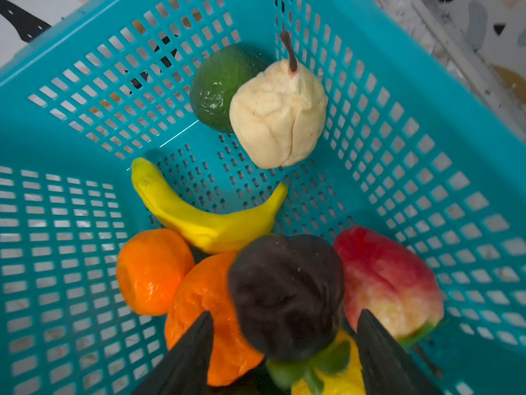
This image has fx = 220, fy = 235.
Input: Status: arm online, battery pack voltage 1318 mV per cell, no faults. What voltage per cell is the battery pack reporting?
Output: The battery pack is reporting 1318 mV per cell.
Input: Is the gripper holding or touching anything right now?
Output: A dark round fruit with a green top
Input: What's the straight-line gap from fingertip to the banana near (200, 222) in cm?
Output: 10.6 cm.
Input: Tell me the horizontal and vertical moves to align the end effector with the knobbly beige ball near (279, 113). Give it in cm.
Output: Left by 0.2 cm and up by 6.8 cm.
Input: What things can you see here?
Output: Blue basket, banana, orange fruits, green fruit, cream wrinkled fruit, red fruit, dark fruit, gripper
Input: relative position of the green ball near (217, 85) wrt fingertips in gripper coords
Give it in cm.
Output: Left by 5.2 cm, up by 8.1 cm and forward by 13.3 cm.
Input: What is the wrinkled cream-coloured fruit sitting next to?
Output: It is next to the dark green fruit in the basket.
